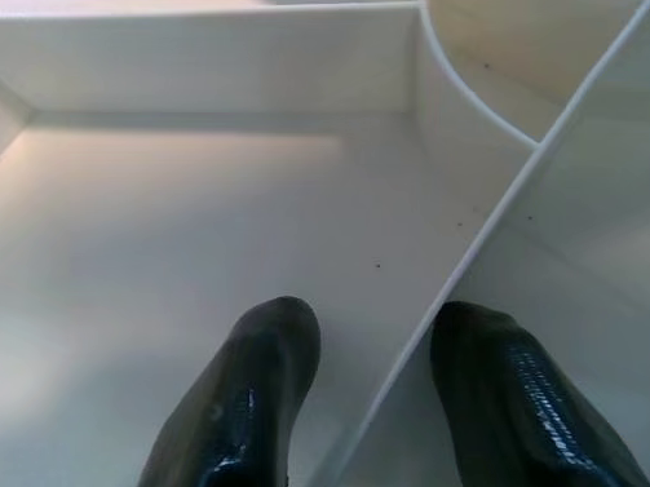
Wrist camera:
the surface at [10, 26] depth value ... 12.4 cm
sensor-to-surface at [560, 424] distance ... 6.2 cm
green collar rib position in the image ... not visible
